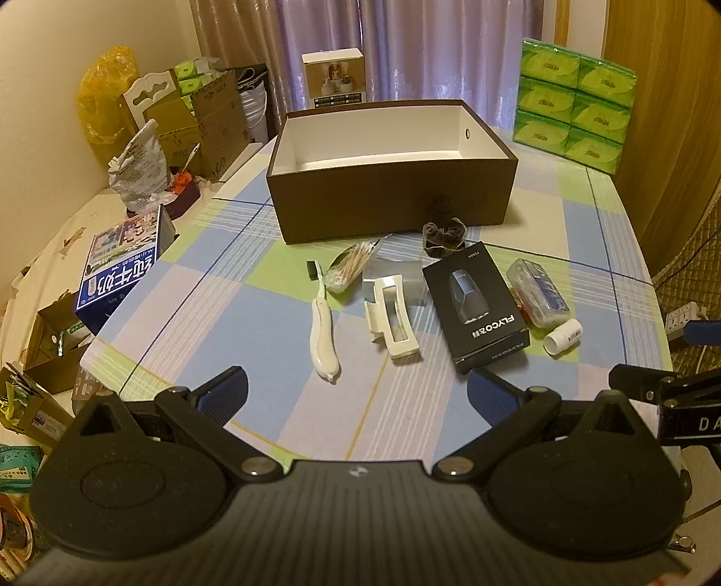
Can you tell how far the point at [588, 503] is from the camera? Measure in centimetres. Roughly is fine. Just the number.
4
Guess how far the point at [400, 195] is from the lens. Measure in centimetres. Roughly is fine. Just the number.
44
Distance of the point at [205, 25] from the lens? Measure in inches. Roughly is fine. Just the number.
54
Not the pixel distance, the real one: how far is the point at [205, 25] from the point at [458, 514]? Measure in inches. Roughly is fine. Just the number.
89
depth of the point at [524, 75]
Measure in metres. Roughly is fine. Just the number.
0.55
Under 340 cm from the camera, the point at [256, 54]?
yes
